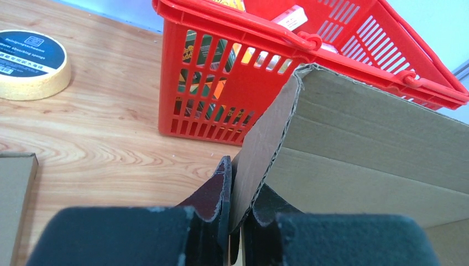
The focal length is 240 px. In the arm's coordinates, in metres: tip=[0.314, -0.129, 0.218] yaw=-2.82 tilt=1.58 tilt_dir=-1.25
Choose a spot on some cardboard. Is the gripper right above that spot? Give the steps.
Cardboard: at (18, 163)
Spot straight below the gripper: (175, 247)
Error right in the image ≈ -0.192 m
Error up in the image ≈ 0.061 m
Image right, in the arm's axes = (cos(yaw), sin(yaw)) = (cos(-2.82), sin(-2.82)) = (-0.949, -0.316)
Image up, in the arm's axes = (-sin(yaw), cos(yaw)) = (0.316, -0.949)
Move = error right * image right + error up * image up = -0.192 * (-0.949, -0.316) + 0.061 * (0.316, -0.949) = (0.201, 0.003) m
Goal = tip + move = (0.314, -0.129) + (0.201, 0.003) = (0.515, -0.126) m
Distance to move = sqrt(0.201^2 + 0.003^2) = 0.201 m
Lined up (within 0.02 m)? 0.201 >= 0.02, so no
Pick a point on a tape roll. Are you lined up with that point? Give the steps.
Tape roll: at (35, 64)
Spot straight below the gripper: (175, 247)
Error right in the image ≈ -0.238 m
Error up in the image ≈ 0.200 m
Image right, in the arm's axes = (cos(yaw), sin(yaw)) = (cos(-2.82), sin(-2.82)) = (-0.949, -0.316)
Image up, in the arm's axes = (-sin(yaw), cos(yaw)) = (0.316, -0.949)
Move = error right * image right + error up * image up = -0.238 * (-0.949, -0.316) + 0.200 * (0.316, -0.949) = (0.289, -0.115) m
Goal = tip + move = (0.314, -0.129) + (0.289, -0.115) = (0.603, -0.244) m
Distance to move = sqrt(0.289^2 + (-0.115)^2) = 0.311 m
Lined up (within 0.02 m)? 0.311 >= 0.02, so no
